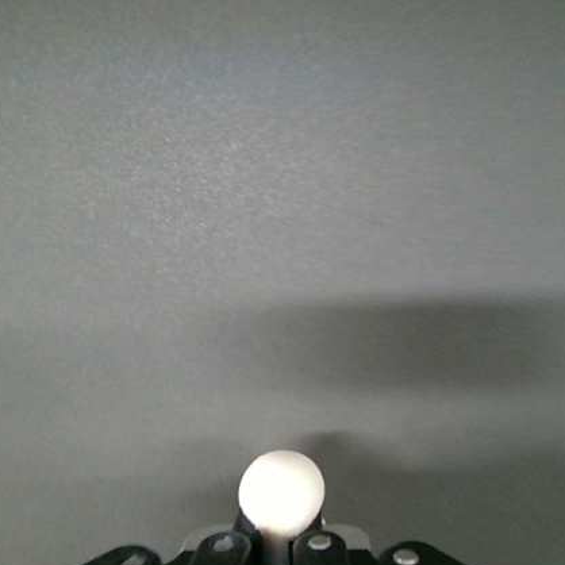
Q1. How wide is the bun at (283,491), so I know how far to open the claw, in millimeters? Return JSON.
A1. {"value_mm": 23}

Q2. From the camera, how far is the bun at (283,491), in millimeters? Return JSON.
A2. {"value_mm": 133}

